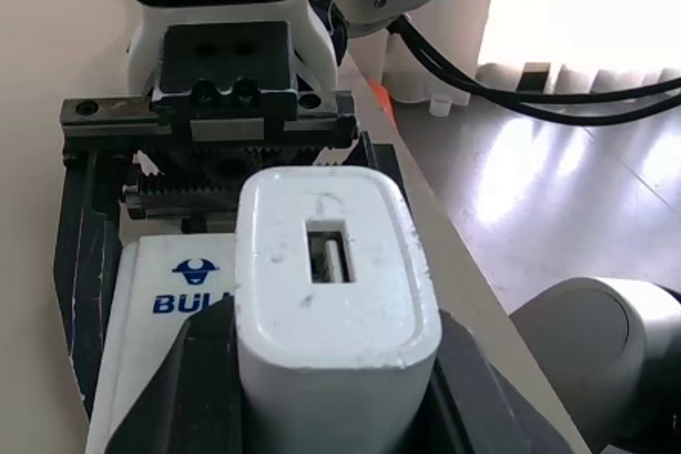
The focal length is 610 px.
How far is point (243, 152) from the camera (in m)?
0.155
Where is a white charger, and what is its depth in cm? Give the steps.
Pixel: (335, 299)
Edges: (239, 366), (433, 357)
Size in pixels = sqrt((433 - 239)**2 + (366 - 357)**2) = 194 px
Real size ~ 2.1 cm
Distance from the camera = focal length * real size / size in pixels = 610 * 2.1 / 194 = 6.6 cm
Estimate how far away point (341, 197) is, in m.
0.086
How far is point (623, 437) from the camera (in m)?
0.338
